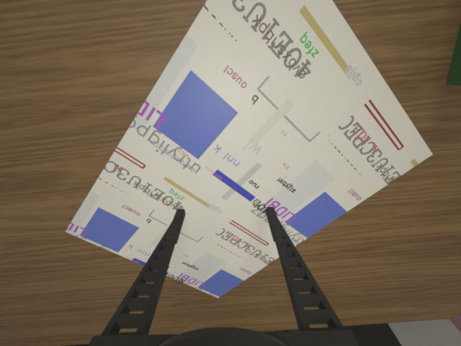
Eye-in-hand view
Image vertical correction to aim the jaws at the surface at [126, 259]: down
end effector lateral offset to the sheet of paper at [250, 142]: right: 0.021 m
sideways move to the surface at [438, 305]: right: 0.334 m
the surface at [409, 5] left or right of hand: right
left/right shift for the surface at [126, 259]: left: 0.120 m
Gripper-view vertical move to the sheet of paper: up
fingers to the sheet of paper forward along the gripper's pointing direction: 0.012 m
